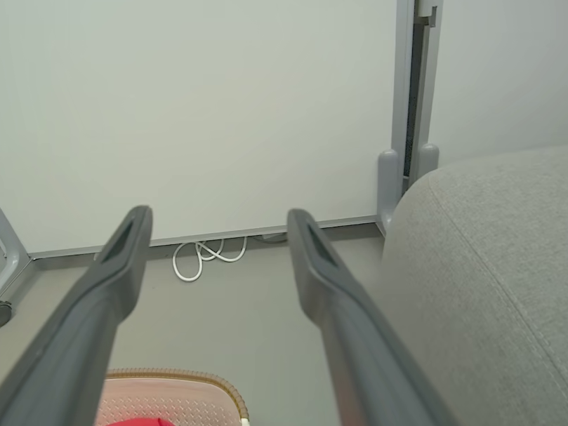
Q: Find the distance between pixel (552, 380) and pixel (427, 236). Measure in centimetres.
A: Roughly 18.4 cm in a straight line.
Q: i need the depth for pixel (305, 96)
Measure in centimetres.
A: It's about 67.9 cm away.
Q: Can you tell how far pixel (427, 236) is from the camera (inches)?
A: Its depth is about 16.0 in.
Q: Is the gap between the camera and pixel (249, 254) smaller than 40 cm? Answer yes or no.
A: No
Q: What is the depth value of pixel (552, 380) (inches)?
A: Around 9.5 in.
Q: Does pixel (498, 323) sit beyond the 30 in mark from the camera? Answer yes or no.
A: No
